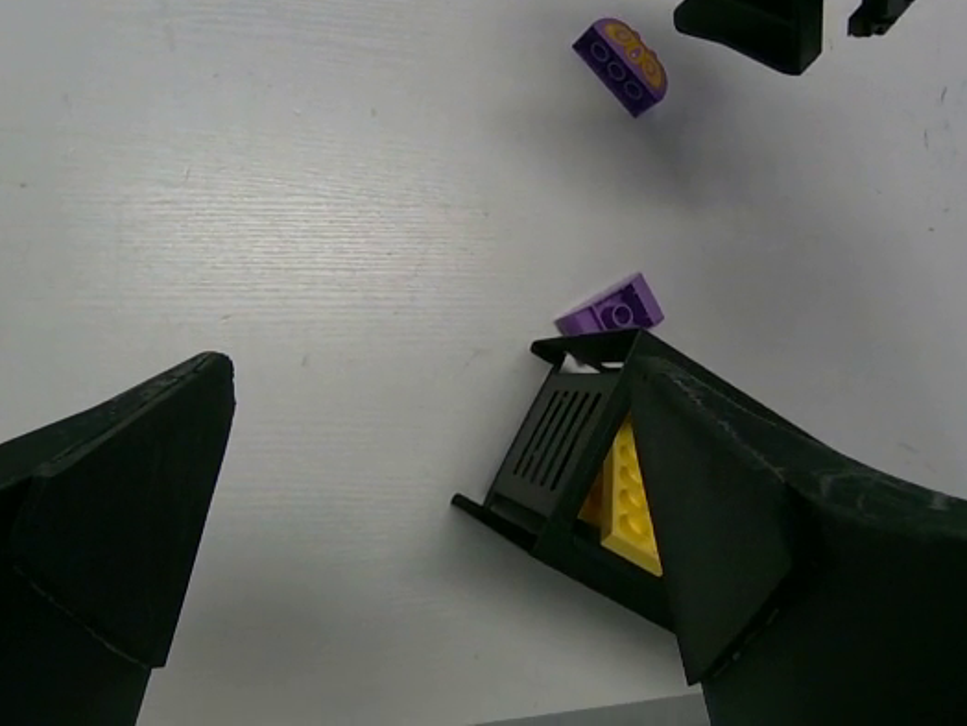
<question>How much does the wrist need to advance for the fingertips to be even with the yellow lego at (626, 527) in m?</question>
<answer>0.042</answer>
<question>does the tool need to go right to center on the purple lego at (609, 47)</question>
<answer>Yes</answer>
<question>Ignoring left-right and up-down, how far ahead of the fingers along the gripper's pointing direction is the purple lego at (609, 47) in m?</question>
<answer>0.317</answer>
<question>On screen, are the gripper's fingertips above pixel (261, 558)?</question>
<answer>Yes</answer>
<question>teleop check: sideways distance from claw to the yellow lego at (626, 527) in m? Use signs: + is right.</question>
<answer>0.082</answer>
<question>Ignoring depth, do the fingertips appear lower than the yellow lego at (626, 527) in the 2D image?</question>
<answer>No</answer>
